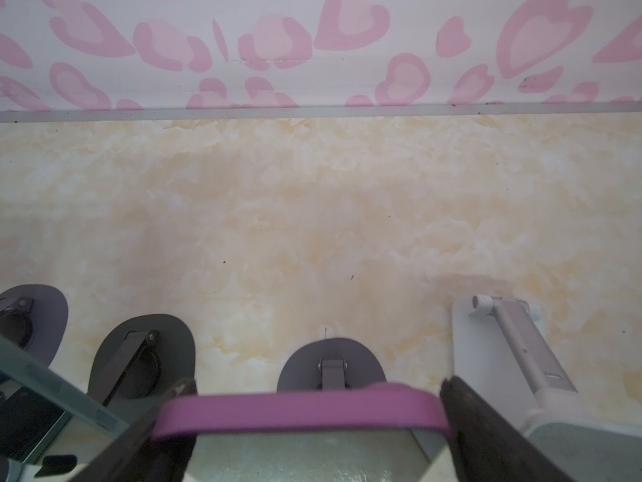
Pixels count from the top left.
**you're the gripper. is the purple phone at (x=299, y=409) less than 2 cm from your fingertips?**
Nope.

